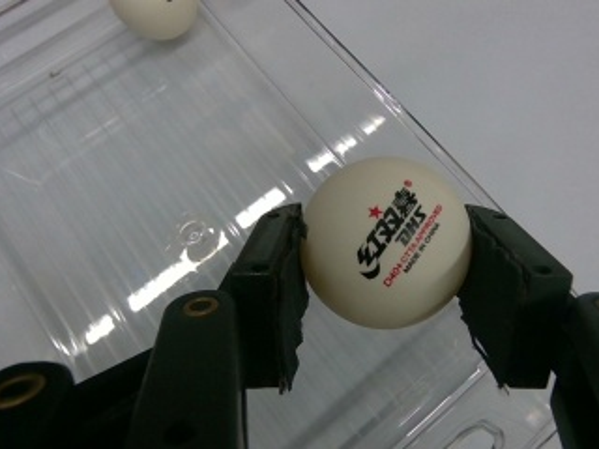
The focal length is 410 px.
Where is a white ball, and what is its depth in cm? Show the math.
Pixel: (158, 19)
Opposite edges: (120, 20), (193, 20)
Apparent size = 193 − 120 = 73 px
Physical size ≈ 3.3 cm
Distance from the camera = focal length × physical size / apparent size = 410 × 3.3 / 73 = 18.5 cm
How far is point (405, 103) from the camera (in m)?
0.21
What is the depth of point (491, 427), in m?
0.17
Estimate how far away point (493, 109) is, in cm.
20.7
